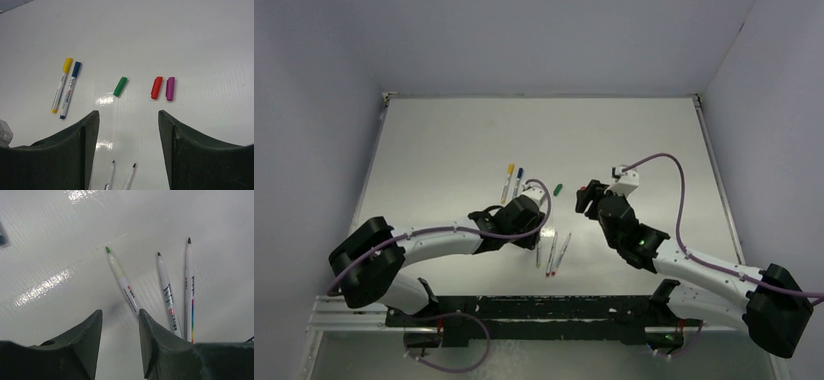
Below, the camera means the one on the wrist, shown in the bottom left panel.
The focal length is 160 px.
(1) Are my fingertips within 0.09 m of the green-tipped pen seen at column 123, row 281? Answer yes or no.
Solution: yes
